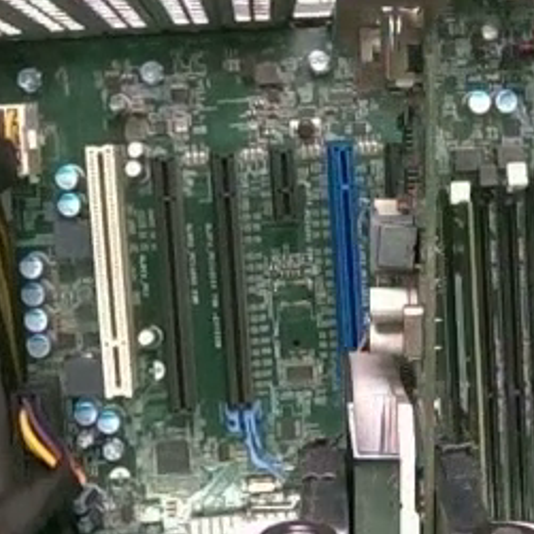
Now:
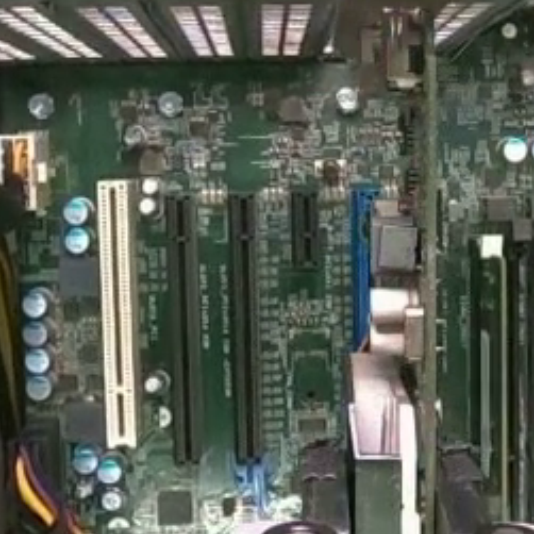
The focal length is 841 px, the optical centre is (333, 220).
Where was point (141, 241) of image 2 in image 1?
[130, 204]
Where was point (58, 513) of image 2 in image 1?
[60, 456]
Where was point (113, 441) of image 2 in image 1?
[111, 392]
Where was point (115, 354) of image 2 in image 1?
[109, 309]
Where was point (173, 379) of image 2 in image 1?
[165, 333]
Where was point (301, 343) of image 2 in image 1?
[285, 294]
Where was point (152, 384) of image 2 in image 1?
[145, 337]
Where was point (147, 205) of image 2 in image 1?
[134, 168]
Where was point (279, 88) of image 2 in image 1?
[254, 54]
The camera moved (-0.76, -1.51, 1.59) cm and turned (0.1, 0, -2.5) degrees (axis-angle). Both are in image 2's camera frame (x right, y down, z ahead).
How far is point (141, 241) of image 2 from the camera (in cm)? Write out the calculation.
Match in image 1: (130, 204)
Lens distortion: small
Without the rotation = (130, 204) rotated by (-0.1, 0, 2.5) degrees = (131, 197)
Shift in y = 197 - 241 = -44 px
Pixels from centre = 197 - 220 = -23 px
Depth = (focal length * move down - pixels from centre * move ahead) / shift = (841 * (-1.51) - (-23) * 1.59) / (-44) = (-1269.91 - (-36.57)) / (-44) = -1233.34 / (-44) = 28.0 cm
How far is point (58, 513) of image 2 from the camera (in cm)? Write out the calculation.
Match in image 1: (60, 456)
Lens distortion: small
Without the rotation = (60, 456) rotated by (-0.1, 0, 2.5) degrees = (50, 445)
Shift in y = 445 - 513 = -68 px
Pixels from centre = 445 - 220 = 225 px
Depth = (focal length * move down - pixels from centre * move ahead) / shift = (841 * (-1.51) - 225 * 1.59) / (-68) = (-1269.91 - 357.75) / (-68) = -1627.66 / (-68) = 23.9 cm
